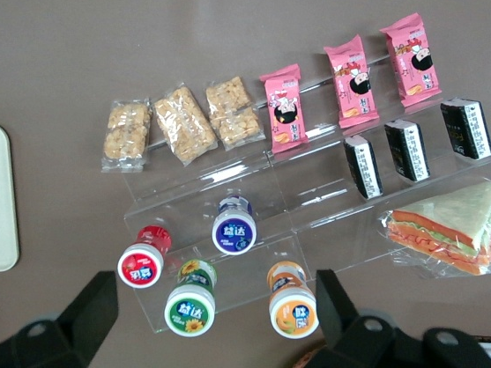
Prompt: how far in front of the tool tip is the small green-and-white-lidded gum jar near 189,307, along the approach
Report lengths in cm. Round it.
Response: roughly 19 centimetres

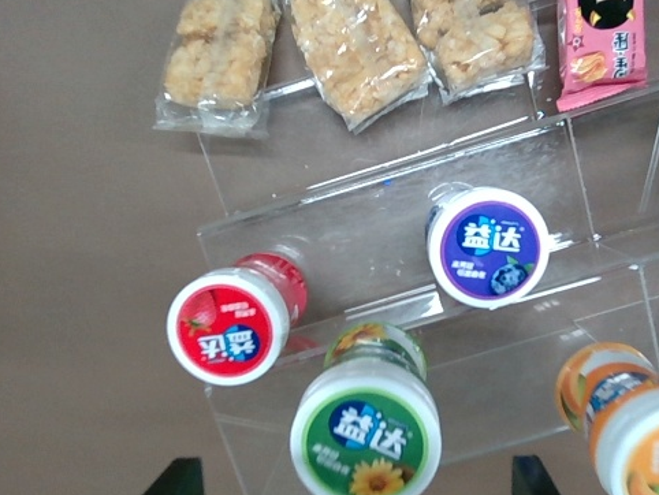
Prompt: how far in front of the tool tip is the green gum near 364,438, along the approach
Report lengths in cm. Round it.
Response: roughly 3 centimetres

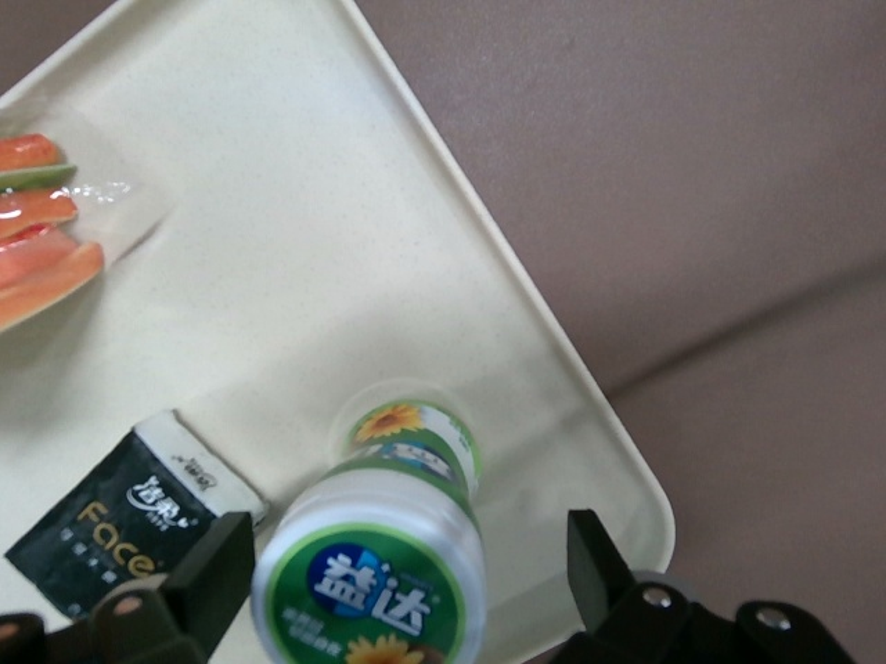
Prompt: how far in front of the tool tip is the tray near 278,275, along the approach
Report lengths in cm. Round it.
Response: roughly 4 centimetres

